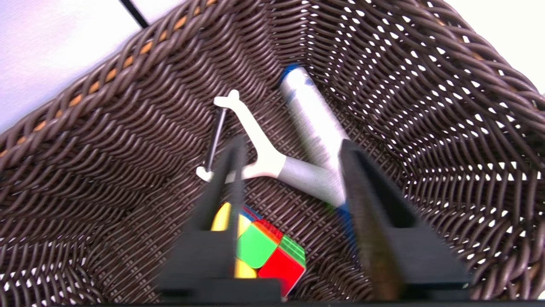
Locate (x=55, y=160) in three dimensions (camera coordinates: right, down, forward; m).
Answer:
(-0.115, 0.003, 0.145)

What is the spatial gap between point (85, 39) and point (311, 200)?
0.169m

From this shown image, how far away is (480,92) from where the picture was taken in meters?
0.131

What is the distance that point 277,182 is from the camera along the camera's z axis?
0.214m

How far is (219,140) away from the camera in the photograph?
20.5 centimetres

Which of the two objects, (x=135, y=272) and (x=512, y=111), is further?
(x=135, y=272)

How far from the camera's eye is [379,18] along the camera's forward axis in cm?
15.0

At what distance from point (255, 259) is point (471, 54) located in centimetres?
14.4

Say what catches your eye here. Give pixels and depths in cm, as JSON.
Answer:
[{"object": "marker", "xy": [312, 124], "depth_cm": 20.1}]

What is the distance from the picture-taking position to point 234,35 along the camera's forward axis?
0.163m

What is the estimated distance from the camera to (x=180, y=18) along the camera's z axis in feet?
0.459

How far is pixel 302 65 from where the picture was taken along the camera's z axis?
22.0 cm

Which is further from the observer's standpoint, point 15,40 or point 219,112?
point 219,112

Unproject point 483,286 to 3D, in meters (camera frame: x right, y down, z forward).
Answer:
(0.090, 0.056, 0.116)

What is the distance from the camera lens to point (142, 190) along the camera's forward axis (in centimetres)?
21.1

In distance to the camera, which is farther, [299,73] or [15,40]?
[299,73]

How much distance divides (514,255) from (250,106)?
0.181 m

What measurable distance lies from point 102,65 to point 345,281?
0.622ft
